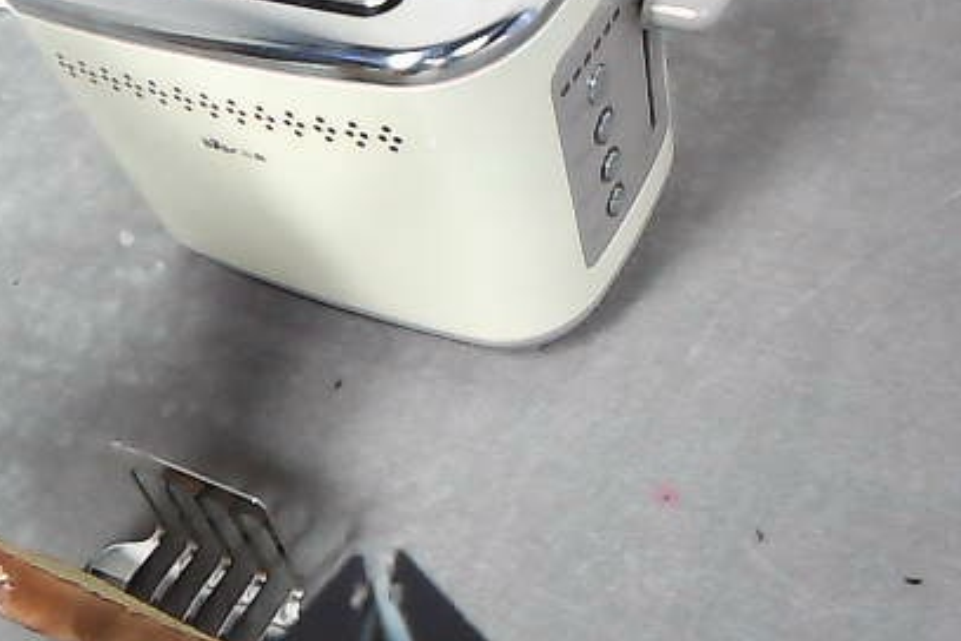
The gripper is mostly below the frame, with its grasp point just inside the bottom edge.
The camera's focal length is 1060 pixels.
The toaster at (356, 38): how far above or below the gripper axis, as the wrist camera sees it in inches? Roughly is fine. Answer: up by 2
